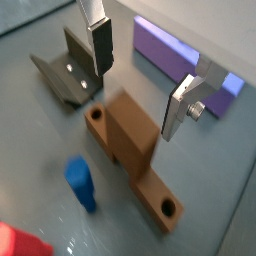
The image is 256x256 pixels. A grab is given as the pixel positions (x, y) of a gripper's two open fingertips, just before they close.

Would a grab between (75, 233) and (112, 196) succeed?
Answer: No

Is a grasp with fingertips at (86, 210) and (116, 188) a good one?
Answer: No

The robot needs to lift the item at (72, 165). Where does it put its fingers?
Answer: [[63, 200], [100, 170]]

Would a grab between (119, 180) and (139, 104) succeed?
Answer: Yes

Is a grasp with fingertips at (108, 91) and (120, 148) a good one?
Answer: No

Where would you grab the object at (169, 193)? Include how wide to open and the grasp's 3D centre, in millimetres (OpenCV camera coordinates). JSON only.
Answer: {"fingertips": [[107, 163], [154, 119]], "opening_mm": 76, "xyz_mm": [9, 11, 191]}

